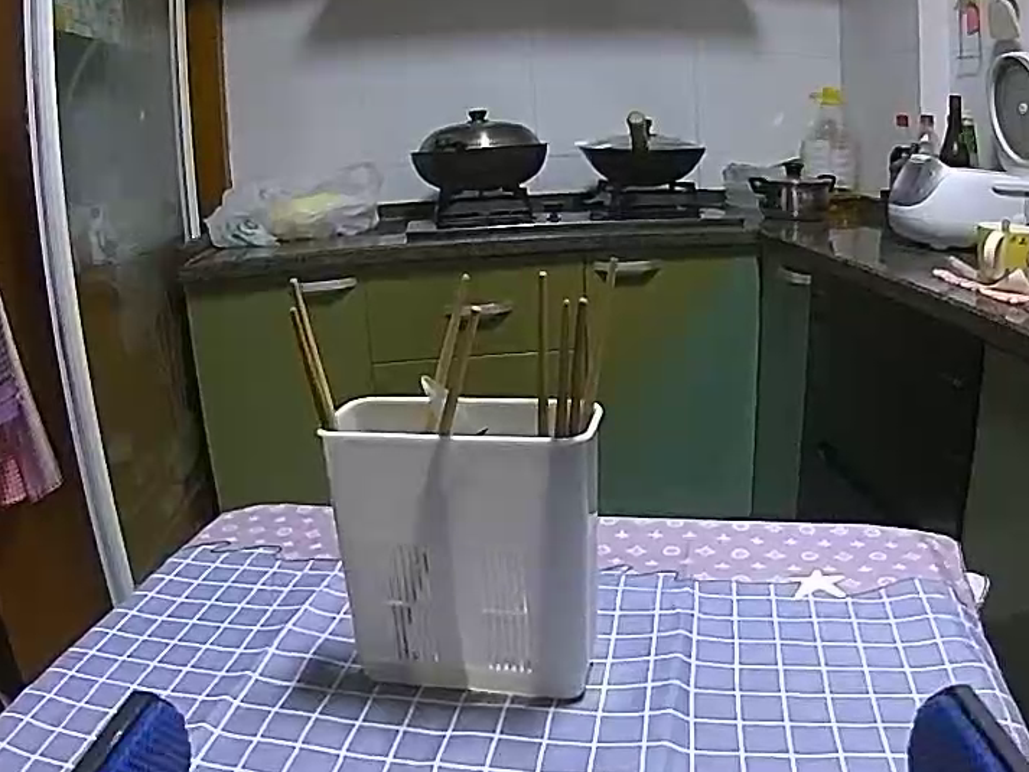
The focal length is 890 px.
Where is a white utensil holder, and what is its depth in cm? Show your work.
Position in the image: (461, 538)
Endpoints: (340, 544), (595, 550)
Span in the image = √((595 - 340)² + (550 - 544)²) = 255 px
True span ≈ 14.0 cm
Depth = focal length × true span / span in the image = 890 × 14.0 / 255 = 48.9 cm
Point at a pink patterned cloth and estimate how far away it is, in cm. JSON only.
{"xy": [853, 557], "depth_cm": 63.2}
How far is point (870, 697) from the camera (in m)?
0.47
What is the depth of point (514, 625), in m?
0.48
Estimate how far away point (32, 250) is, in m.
1.25
